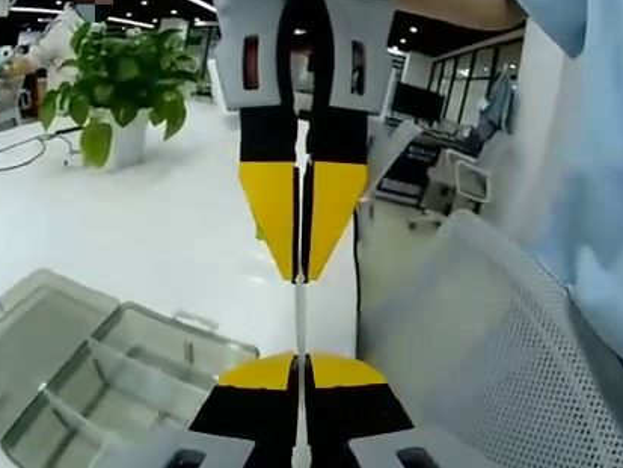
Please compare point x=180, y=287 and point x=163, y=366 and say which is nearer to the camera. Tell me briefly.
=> point x=163, y=366
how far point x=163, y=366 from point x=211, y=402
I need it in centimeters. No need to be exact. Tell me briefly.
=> Best guess: 19 centimetres.
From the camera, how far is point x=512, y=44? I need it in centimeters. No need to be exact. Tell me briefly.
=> Around 333 centimetres.
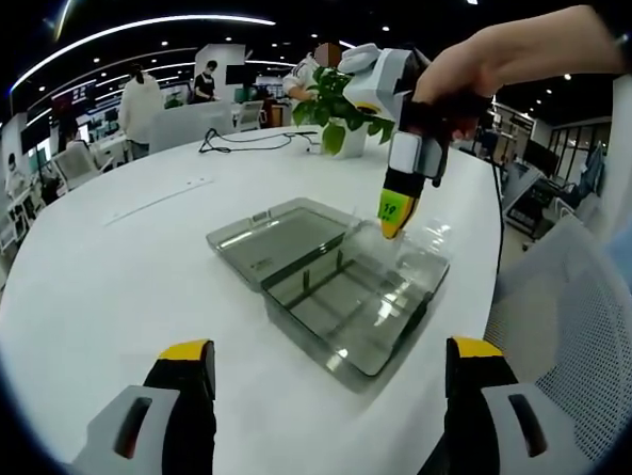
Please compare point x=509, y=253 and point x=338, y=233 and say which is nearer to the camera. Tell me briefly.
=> point x=338, y=233
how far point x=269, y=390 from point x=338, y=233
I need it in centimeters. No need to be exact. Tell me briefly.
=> Best guess: 19 centimetres.
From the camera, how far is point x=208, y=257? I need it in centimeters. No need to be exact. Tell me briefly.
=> Around 26 centimetres.
